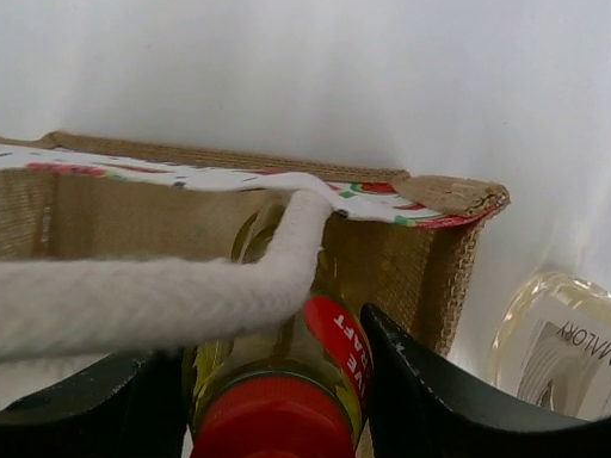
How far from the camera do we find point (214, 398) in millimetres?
84

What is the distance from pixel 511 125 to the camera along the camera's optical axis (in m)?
0.280

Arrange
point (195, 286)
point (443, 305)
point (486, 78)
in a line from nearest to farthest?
point (195, 286), point (443, 305), point (486, 78)

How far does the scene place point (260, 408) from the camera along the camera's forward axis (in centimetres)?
7.6

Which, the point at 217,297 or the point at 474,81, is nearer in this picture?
the point at 217,297

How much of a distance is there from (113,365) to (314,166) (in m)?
0.199

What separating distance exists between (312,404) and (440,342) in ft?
0.227

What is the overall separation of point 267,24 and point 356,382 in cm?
23.7

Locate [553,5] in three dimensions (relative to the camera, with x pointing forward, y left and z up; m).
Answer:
(0.275, -0.142, 0.128)

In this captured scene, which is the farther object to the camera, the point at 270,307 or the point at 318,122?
the point at 318,122

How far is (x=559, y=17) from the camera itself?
0.903ft

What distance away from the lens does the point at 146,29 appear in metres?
0.280

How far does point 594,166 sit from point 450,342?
0.204 metres

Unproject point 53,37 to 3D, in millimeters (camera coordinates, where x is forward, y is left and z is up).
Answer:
(281, 153, 116)

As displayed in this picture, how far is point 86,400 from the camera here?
0.241 ft

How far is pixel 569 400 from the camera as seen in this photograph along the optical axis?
19.7 cm

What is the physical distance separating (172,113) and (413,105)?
144 mm

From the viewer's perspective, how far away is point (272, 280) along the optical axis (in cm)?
8.3

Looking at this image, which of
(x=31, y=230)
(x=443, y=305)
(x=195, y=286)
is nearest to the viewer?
(x=195, y=286)

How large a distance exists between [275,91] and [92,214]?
0.133 meters

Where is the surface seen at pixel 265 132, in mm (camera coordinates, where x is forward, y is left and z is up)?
(282, 24, 57)

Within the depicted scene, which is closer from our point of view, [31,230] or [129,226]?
[31,230]

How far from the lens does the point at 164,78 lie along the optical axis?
28.1 centimetres
